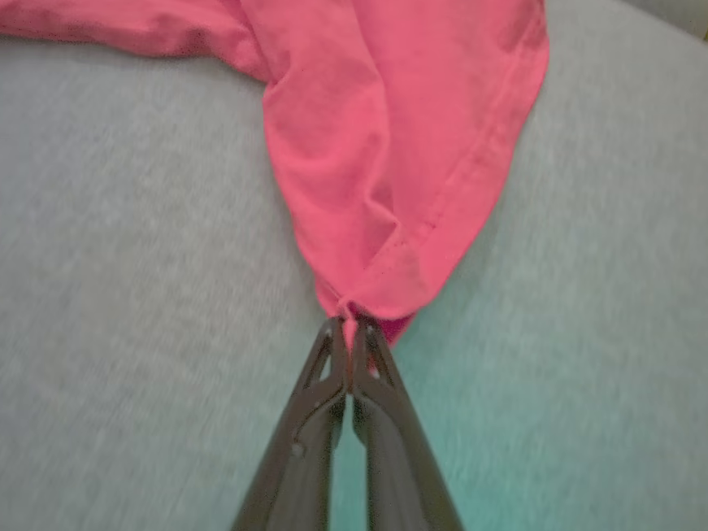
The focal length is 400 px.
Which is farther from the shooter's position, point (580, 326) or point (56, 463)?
point (580, 326)

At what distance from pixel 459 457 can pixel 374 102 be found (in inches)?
5.18

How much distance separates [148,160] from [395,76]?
0.359 ft

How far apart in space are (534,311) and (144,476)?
15.0 cm

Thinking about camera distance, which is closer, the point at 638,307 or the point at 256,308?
the point at 256,308

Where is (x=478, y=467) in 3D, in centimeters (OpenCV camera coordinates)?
(4.2, 6.8, 13.7)

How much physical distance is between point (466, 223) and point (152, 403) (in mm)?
124

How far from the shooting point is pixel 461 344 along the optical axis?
0.152m

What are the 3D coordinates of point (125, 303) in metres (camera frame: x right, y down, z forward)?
(-0.076, 0.013, 0.133)

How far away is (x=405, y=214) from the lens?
153 millimetres

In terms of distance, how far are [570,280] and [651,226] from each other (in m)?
0.057

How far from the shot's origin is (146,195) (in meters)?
0.148

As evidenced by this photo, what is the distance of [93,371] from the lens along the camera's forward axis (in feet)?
0.408

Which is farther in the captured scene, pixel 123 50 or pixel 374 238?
pixel 123 50

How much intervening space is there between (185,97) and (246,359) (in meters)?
0.114

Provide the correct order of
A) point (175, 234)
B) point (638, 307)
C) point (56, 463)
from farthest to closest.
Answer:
point (638, 307) → point (175, 234) → point (56, 463)

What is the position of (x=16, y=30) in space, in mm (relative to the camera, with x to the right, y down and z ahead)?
(-145, -101, 161)

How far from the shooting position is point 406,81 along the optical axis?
0.577 ft

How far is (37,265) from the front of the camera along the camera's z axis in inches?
5.19

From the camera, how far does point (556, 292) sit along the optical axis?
0.557ft

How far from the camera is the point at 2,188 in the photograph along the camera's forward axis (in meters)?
0.139

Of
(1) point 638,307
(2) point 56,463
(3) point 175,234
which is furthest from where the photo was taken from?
(1) point 638,307

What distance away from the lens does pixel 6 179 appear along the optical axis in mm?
140
